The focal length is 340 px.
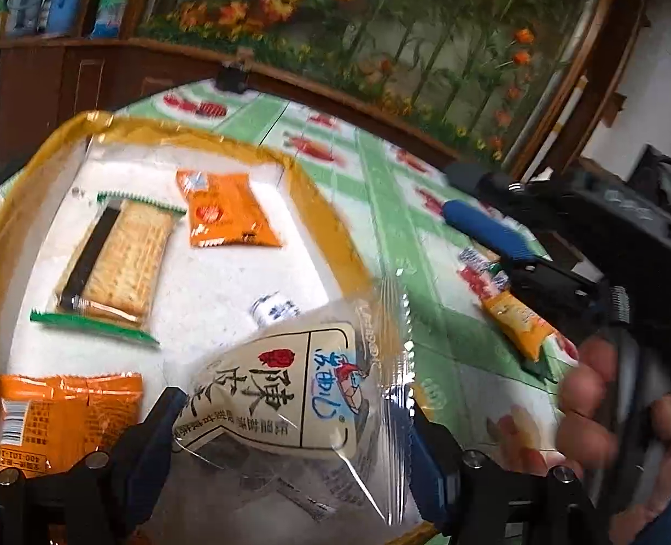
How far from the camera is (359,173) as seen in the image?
0.450 meters

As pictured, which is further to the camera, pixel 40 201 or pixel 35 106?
pixel 35 106

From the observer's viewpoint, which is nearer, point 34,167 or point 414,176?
point 34,167

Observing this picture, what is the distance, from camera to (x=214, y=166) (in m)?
0.259

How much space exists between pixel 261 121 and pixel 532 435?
0.505m

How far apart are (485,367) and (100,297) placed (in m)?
0.267

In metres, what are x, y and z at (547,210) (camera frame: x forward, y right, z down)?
(0.128, 0.096, -0.029)

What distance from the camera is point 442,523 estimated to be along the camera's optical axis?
63 mm

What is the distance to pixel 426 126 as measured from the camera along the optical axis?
1.315 metres

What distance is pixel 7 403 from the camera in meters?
0.072

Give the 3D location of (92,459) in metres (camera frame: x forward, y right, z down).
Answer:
(0.057, -0.059, 0.046)

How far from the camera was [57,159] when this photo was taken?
0.148 metres

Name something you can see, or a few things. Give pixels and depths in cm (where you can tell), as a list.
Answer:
- clear snack bag [298, 382]
- small white candy [273, 308]: 18.5 cm

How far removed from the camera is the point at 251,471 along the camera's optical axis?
113mm

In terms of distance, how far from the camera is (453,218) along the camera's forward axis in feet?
0.615

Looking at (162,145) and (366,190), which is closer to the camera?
(162,145)

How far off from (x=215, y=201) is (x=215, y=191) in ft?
0.039

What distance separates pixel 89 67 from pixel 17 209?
1.362 m
